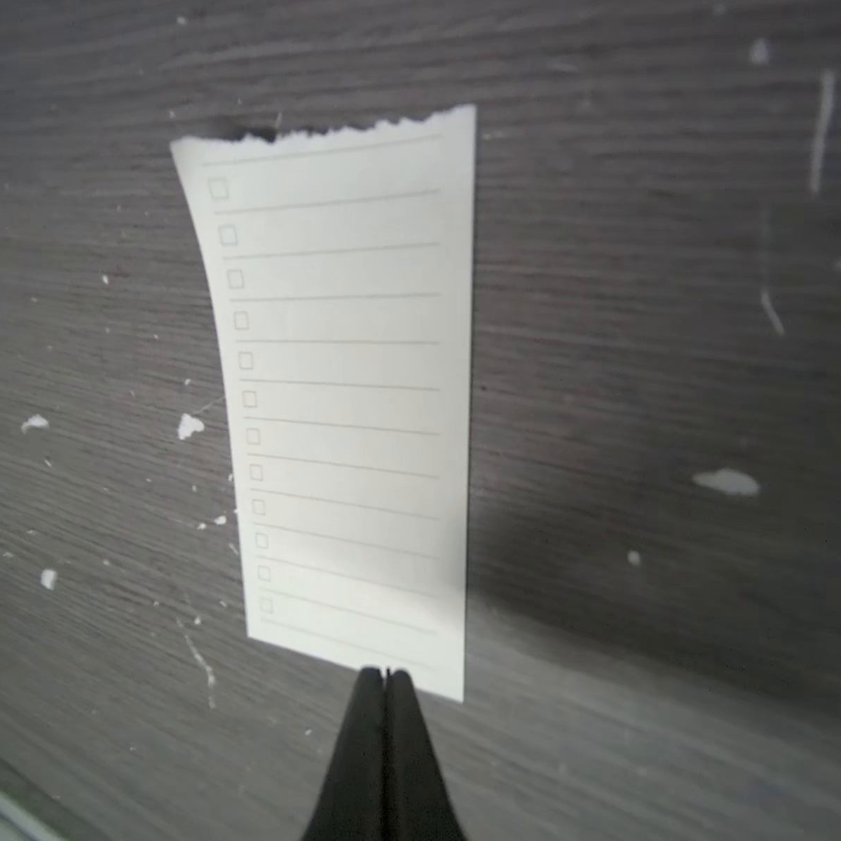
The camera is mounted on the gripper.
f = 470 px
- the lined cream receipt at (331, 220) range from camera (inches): 4.3
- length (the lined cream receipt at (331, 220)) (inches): 5.1
